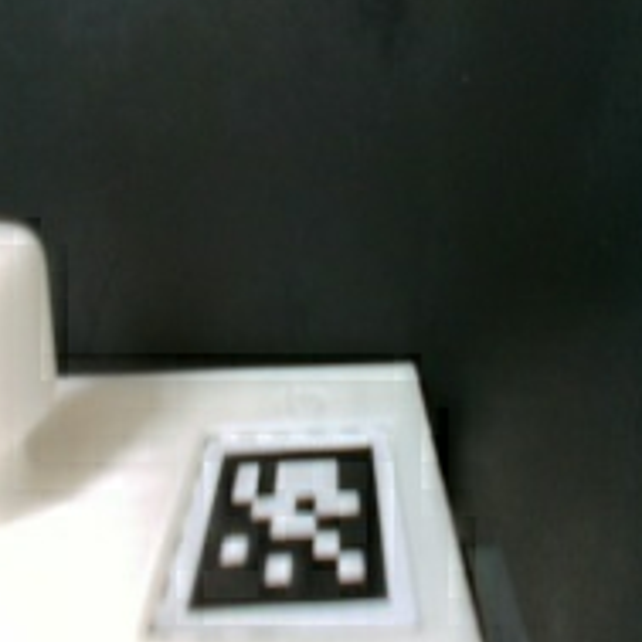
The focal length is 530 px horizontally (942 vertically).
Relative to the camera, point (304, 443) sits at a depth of 73 millimeters.
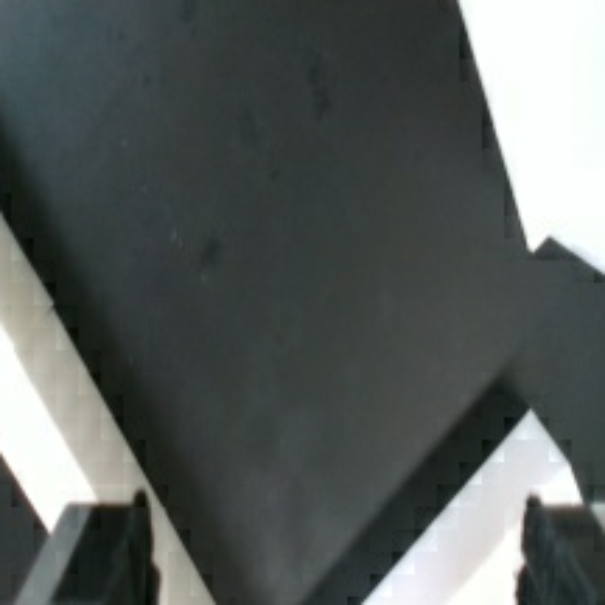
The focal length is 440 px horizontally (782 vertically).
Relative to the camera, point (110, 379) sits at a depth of 195 millimeters.
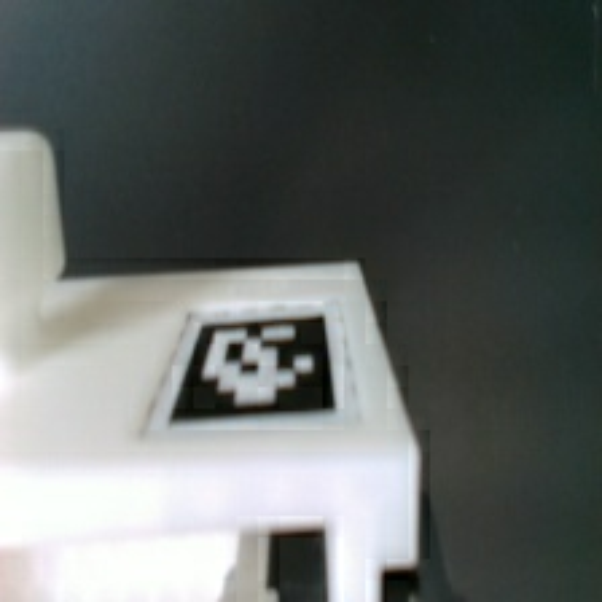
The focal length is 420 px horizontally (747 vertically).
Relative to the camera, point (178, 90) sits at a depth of 122 millimeters.
